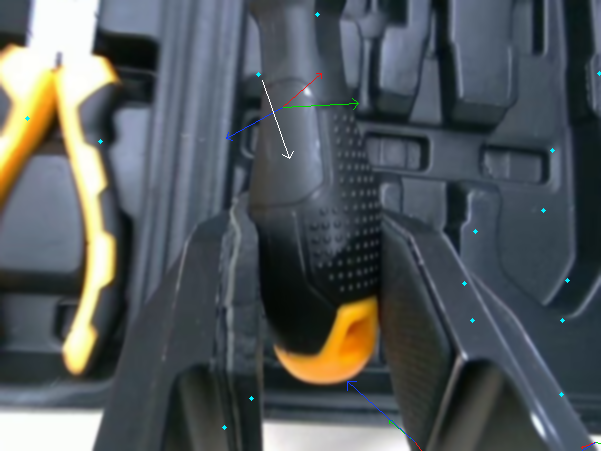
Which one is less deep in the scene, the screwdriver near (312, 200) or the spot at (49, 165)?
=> The nearer one is the screwdriver near (312, 200).
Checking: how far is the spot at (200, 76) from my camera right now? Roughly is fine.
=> Around 144 millimeters.
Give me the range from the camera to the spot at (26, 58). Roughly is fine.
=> That's 136 millimeters.
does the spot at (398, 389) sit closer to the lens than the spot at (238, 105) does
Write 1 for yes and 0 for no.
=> 1
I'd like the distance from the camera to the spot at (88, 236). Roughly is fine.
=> It's roughly 136 millimeters from the lens.
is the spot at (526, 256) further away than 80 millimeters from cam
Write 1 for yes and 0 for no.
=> 1
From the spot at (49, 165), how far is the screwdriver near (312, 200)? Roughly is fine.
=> That's roughly 106 millimeters.
